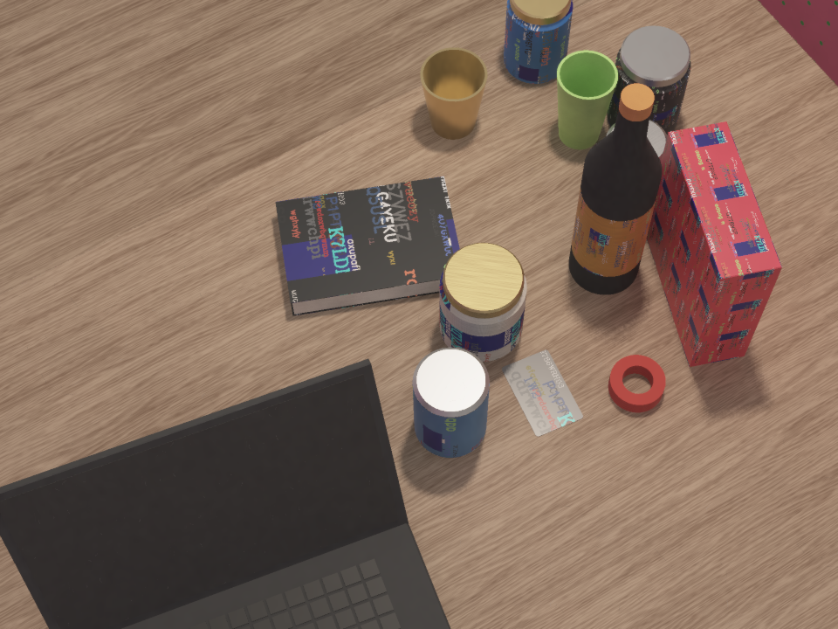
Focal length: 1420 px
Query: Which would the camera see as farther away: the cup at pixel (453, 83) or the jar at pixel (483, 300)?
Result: cup
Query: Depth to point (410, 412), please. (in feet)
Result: 4.8
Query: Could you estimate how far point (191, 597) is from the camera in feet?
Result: 4.4
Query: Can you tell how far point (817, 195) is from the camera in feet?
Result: 5.2
